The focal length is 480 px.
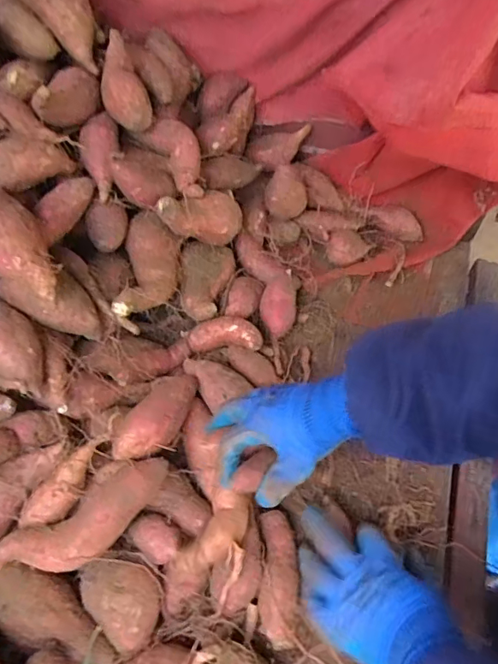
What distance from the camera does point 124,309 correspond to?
550mm

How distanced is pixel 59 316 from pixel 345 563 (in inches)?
14.88

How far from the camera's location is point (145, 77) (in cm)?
60.0

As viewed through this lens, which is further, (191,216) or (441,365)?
(191,216)

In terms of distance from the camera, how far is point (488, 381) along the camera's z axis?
33.8cm

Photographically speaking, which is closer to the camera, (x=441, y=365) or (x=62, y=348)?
(x=441, y=365)

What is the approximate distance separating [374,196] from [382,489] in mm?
457

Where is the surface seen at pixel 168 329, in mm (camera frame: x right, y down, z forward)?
(-109, -3, 660)

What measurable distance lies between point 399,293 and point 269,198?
238 mm

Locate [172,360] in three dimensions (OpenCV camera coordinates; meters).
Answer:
(-0.094, 0.035, 0.599)

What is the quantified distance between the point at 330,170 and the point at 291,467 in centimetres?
52.0

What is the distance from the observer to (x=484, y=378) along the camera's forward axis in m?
0.339

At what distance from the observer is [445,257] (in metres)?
0.770

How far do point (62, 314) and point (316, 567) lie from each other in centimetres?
36.3

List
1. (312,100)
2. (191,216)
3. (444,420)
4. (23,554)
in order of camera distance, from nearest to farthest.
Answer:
(444,420) < (23,554) < (191,216) < (312,100)

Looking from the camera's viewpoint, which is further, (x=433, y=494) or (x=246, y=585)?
(x=433, y=494)

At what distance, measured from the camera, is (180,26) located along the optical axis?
0.663m

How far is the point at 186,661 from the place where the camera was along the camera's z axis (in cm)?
42.0

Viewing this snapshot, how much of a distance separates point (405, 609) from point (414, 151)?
1.570 feet

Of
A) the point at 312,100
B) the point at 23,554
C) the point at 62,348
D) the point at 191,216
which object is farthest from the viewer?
the point at 312,100

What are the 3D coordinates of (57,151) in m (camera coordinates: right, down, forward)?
(-0.218, -0.206, 0.550)

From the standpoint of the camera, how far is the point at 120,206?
599 mm

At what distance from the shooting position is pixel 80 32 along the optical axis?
0.564 meters
